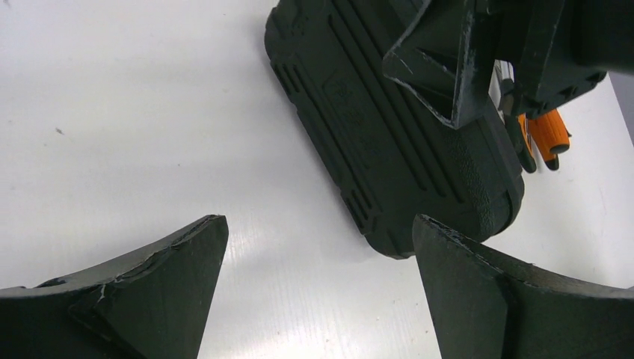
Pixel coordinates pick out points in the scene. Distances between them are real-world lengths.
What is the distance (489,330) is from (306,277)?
22.8cm

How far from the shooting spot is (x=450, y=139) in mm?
216

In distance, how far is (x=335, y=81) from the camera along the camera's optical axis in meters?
0.272

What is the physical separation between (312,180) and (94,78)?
19.6 cm

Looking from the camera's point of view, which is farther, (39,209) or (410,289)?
(410,289)

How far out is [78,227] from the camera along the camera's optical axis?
255 mm

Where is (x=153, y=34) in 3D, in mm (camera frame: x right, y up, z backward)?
(-131, 123, -310)

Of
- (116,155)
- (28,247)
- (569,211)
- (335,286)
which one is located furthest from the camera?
(569,211)

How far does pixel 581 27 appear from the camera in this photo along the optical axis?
124 millimetres

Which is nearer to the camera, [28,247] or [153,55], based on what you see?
[28,247]

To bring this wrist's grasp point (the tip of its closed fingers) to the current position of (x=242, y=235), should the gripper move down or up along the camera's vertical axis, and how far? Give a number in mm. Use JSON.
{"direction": "down", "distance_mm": 33}

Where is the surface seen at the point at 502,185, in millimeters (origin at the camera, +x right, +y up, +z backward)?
(128, -7, -220)

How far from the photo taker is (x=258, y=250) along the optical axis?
294 mm

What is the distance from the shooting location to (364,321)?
31.1 centimetres

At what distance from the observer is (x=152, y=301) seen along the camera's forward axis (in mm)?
94

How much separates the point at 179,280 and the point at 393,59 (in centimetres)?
16.4

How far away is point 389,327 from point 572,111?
0.435 meters

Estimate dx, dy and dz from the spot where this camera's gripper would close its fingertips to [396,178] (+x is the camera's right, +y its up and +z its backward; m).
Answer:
(0.071, 0.016, -0.110)

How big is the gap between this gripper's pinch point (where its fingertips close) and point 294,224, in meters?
0.164

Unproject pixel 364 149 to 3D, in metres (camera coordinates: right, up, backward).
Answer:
(0.047, 0.020, -0.274)

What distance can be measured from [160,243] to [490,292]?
0.323ft

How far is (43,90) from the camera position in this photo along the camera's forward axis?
0.887 ft

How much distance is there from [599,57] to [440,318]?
0.111 meters

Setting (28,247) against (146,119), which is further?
(146,119)

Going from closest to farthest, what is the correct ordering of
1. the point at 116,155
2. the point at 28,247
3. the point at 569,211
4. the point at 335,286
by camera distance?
1. the point at 28,247
2. the point at 116,155
3. the point at 335,286
4. the point at 569,211

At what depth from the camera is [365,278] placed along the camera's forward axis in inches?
12.68

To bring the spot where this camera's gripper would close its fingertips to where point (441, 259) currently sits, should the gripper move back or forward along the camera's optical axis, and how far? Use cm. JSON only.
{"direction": "back", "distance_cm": 3.1}
